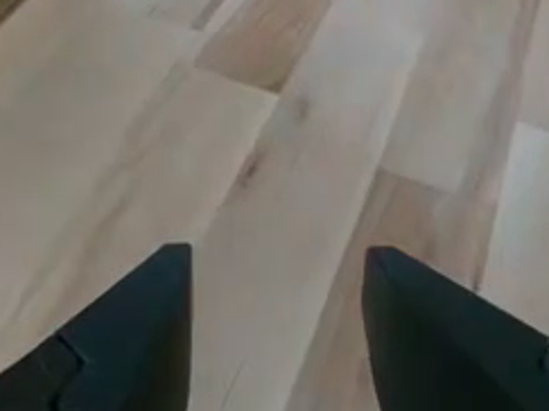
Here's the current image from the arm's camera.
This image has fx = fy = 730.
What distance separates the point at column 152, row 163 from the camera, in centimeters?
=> 25.7
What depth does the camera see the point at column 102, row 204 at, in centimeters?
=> 24.2
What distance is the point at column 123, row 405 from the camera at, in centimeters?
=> 6.1
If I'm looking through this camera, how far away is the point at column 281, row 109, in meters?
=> 0.282
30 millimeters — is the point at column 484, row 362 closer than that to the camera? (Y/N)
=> N.
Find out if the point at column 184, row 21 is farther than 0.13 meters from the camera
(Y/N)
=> Y.
